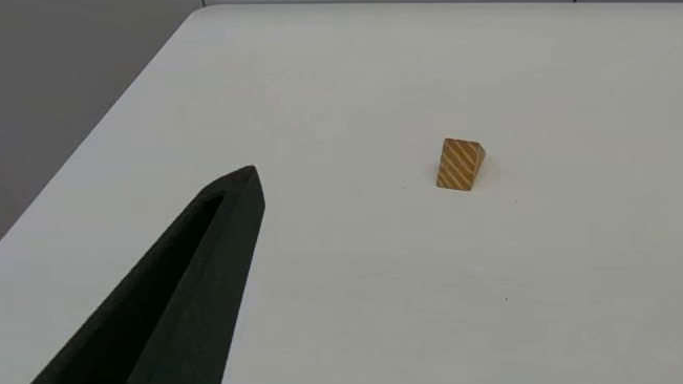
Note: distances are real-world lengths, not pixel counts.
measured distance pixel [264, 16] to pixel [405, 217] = 0.370 m
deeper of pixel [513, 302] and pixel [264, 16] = Pixel [264, 16]
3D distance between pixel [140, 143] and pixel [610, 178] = 0.352 m
